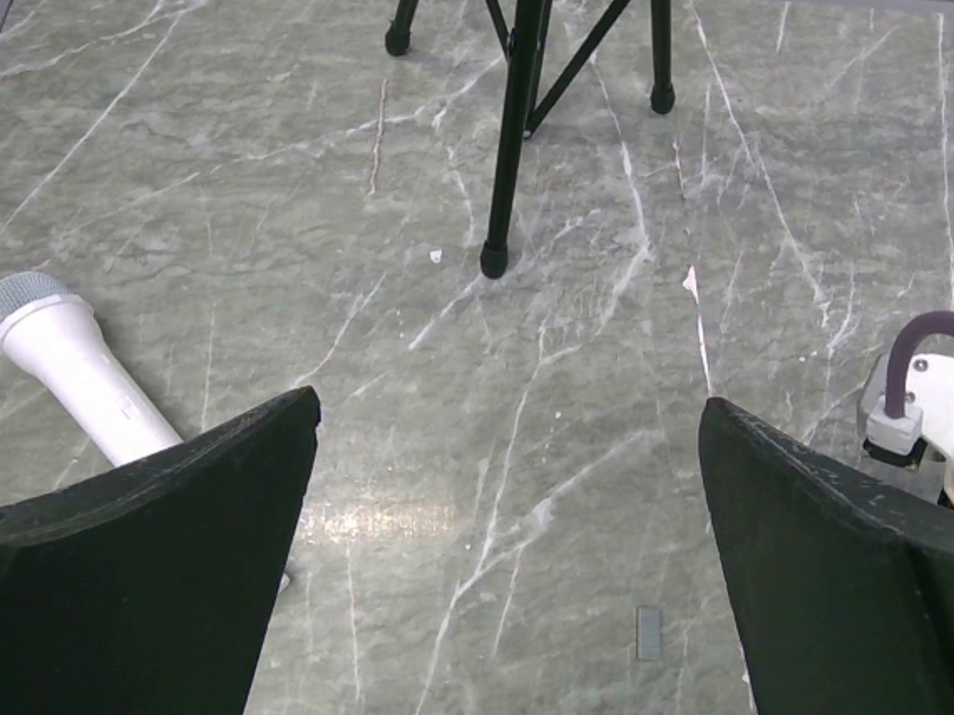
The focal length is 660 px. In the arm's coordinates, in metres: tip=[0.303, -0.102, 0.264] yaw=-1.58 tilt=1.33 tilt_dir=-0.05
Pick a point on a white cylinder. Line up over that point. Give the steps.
White cylinder: at (51, 335)
Going straight down, the gripper lands at: (464, 547)
Error right in the image ~ -0.232 m
Error up in the image ~ 0.098 m
Image right, in the arm's axes = (cos(yaw), sin(yaw)) = (cos(-1.58), sin(-1.58)) = (-0.009, -1.000)
Image up, in the arm's axes = (-sin(yaw), cos(yaw)) = (1.000, -0.009)
Move = error right * image right + error up * image up = -0.232 * (-0.009, -1.000) + 0.098 * (1.000, -0.009) = (0.100, 0.231) m
Goal = tip + move = (0.303, -0.102) + (0.100, 0.231) = (0.403, 0.129) m
Length of the move = sqrt(0.100**2 + 0.231**2) = 0.252 m
Lined up already (within 0.02 m)? 0.252 >= 0.02, so no
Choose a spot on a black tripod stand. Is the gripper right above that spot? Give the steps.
Black tripod stand: at (523, 42)
Going straight down, the gripper lands at: (464, 547)
Error right in the image ~ 0.010 m
Error up in the image ~ 0.218 m
Image right, in the arm's axes = (cos(yaw), sin(yaw)) = (cos(-1.58), sin(-1.58)) = (-0.009, -1.000)
Image up, in the arm's axes = (-sin(yaw), cos(yaw)) = (1.000, -0.009)
Move = error right * image right + error up * image up = 0.010 * (-0.009, -1.000) + 0.218 * (1.000, -0.009) = (0.218, -0.012) m
Goal = tip + move = (0.303, -0.102) + (0.218, -0.012) = (0.521, -0.114) m
Length of the move = sqrt(0.218**2 + (-0.012)**2) = 0.218 m
Lined up (within 0.02 m)? 0.218 >= 0.02, so no
